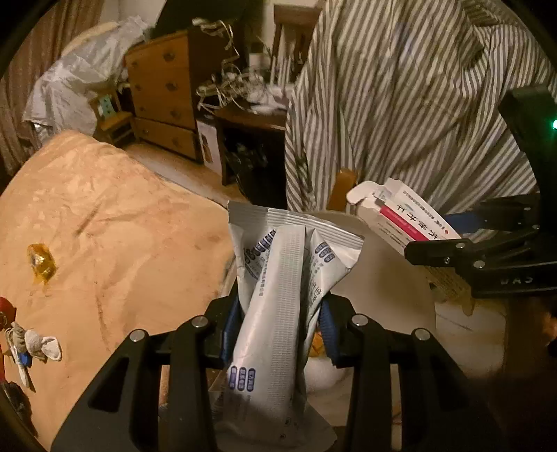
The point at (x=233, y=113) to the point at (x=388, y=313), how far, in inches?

~34.4in

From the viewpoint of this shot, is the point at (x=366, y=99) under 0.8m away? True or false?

true

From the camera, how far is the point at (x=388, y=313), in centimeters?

Roughly 22.9cm from the viewpoint.

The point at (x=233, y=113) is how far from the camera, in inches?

The depth is 30.8in.

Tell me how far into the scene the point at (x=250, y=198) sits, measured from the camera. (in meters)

It's about 0.887m away.

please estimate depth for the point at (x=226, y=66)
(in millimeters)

Looks like 825mm.

